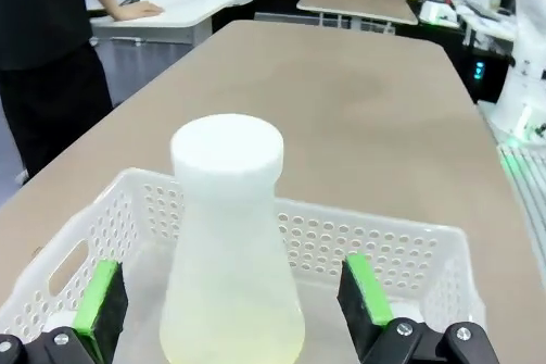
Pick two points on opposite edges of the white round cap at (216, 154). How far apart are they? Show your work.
Physical span ≈ 4.9 cm
Edges: (172, 154), (282, 154)
Apparent span = 282 - 172 = 110 px
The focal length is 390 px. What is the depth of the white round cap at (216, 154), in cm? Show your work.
Depth = focal length * physical span / apparent span = 390 * 4.9 / 110 = 17.4 cm
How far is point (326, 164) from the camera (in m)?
0.471
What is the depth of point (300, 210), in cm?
29.5
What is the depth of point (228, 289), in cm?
19.0
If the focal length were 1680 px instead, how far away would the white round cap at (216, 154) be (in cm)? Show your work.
Depth = focal length * physical span / apparent span = 1680 * 4.9 / 110 = 74.8 cm
